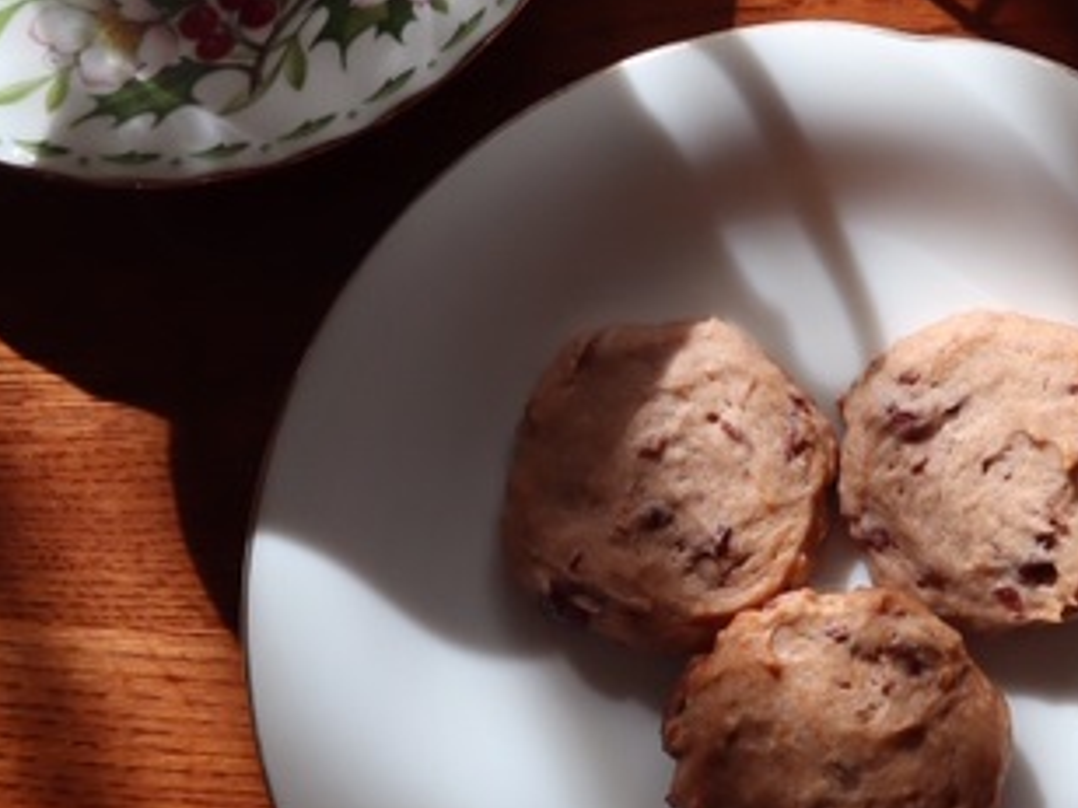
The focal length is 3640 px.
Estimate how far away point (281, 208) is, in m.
0.57
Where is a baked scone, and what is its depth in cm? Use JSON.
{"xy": [834, 750], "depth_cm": 53.6}
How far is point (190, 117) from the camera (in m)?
0.54
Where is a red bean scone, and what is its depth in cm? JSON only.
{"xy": [1006, 470], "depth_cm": 54.5}
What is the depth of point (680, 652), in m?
0.56
